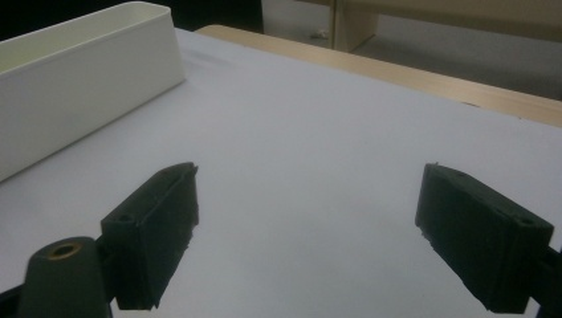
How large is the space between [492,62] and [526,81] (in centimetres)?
26.7

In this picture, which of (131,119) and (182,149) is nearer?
(182,149)

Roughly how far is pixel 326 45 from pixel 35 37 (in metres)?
1.930

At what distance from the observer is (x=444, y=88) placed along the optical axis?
39.7 centimetres

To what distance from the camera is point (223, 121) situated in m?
0.341

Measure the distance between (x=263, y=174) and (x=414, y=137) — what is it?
0.530 ft

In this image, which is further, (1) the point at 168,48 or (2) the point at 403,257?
(1) the point at 168,48

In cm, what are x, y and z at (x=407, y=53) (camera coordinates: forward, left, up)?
(189.8, -84.1, 69.7)

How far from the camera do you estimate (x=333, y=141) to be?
302 mm

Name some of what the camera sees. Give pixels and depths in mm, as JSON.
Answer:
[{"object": "white table cover", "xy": [318, 133], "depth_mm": 314}, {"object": "long white bin", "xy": [80, 73], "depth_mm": 303}]

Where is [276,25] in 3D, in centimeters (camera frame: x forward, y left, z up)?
(244.6, 3.5, 113.2)

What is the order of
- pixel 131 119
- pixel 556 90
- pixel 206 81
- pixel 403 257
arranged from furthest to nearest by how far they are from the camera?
pixel 556 90
pixel 206 81
pixel 131 119
pixel 403 257

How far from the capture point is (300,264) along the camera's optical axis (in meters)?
0.210

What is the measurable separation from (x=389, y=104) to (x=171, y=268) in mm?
324

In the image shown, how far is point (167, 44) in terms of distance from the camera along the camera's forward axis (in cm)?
36.8

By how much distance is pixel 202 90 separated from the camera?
395 millimetres

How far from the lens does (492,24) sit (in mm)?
1172

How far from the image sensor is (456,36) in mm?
2038
